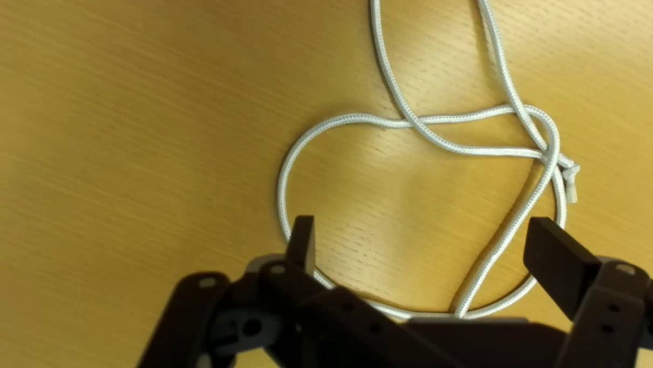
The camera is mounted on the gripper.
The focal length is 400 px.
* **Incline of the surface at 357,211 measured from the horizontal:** 0°
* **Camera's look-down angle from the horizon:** 80°
